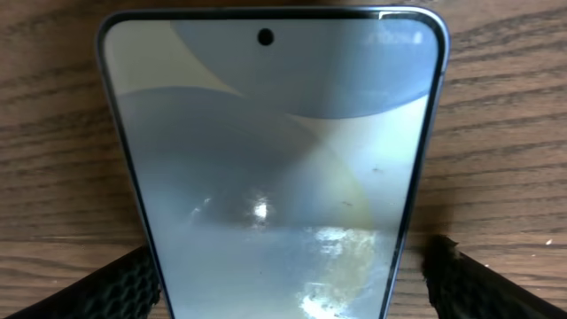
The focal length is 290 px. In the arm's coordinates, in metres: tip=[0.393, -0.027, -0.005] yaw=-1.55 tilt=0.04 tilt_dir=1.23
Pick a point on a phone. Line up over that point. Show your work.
Phone: pixel (275, 98)
Where the gripper would land: (281, 262)
Gap right in the picture: about -0.002 m
Gap up in the picture: about 0.056 m
Picture right, in the arm's axes = (cos(yaw), sin(yaw)) = (cos(-1.55), sin(-1.55)) = (0.021, -1.000)
Picture up, in the arm's axes = (-sin(yaw), cos(yaw)) = (1.000, 0.021)
Move = gap right * picture right + gap up * picture up = -0.002 * (0.021, -1.000) + 0.056 * (1.000, 0.021) = (0.056, 0.003) m
New position = tip + move = (0.393, -0.027) + (0.056, 0.003) = (0.449, -0.024) m
Distance to move = sqrt(0.056^2 + 0.003^2) = 0.056 m
Already lined up (within 0.02 m)? 0.056 >= 0.02, so no
